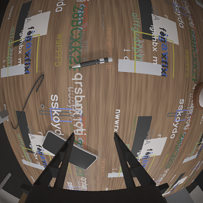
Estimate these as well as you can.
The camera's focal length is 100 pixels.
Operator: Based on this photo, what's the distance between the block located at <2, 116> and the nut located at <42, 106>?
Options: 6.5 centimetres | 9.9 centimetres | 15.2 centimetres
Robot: 15.2 centimetres
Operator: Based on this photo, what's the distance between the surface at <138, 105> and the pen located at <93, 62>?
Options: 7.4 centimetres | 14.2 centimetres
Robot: 14.2 centimetres
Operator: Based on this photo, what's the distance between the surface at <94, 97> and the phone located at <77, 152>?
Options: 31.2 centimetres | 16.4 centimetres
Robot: 16.4 centimetres
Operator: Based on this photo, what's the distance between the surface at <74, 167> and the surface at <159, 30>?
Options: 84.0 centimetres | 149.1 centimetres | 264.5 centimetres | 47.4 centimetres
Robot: 47.4 centimetres
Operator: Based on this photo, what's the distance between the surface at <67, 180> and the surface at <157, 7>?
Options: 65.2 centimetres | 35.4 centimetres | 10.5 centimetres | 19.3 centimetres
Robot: 65.2 centimetres
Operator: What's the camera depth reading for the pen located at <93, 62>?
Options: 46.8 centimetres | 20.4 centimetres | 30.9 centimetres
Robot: 20.4 centimetres
